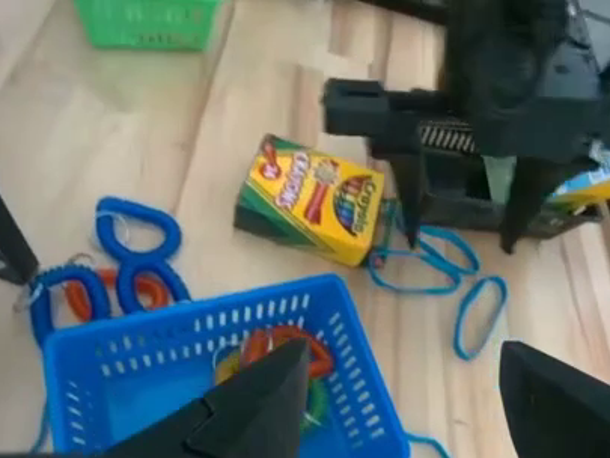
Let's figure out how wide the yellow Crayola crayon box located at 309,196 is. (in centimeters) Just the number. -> 9
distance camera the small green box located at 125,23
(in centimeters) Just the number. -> 38
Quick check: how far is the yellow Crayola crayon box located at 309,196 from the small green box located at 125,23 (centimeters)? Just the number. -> 21
